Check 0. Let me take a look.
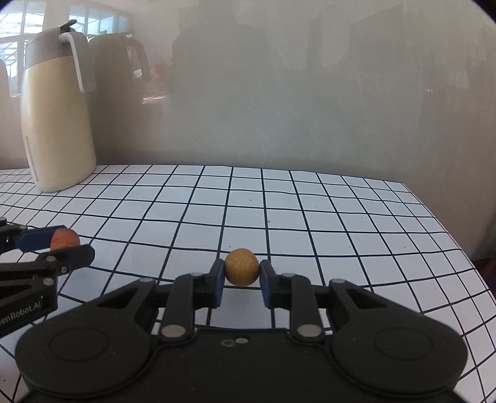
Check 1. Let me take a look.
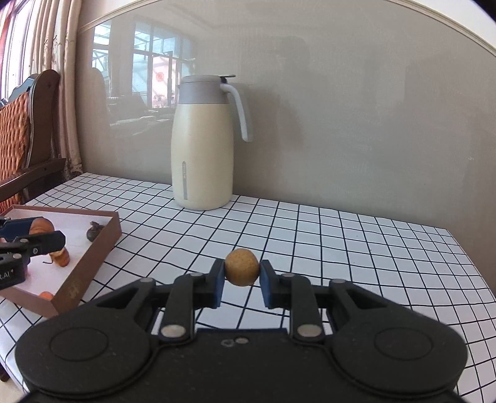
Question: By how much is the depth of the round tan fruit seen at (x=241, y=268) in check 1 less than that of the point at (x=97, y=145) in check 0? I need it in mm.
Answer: 259 millimeters

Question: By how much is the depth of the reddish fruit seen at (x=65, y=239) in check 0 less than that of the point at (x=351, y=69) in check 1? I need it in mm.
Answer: 250 millimeters

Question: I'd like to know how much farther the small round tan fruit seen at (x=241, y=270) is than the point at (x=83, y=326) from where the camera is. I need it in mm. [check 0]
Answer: approximately 83 millimeters

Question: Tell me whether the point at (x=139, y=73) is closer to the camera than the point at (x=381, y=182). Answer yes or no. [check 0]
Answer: yes

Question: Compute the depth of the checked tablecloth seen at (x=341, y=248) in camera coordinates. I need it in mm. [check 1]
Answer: approximately 379 millimeters

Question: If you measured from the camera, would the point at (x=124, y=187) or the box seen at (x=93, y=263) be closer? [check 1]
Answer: the box seen at (x=93, y=263)

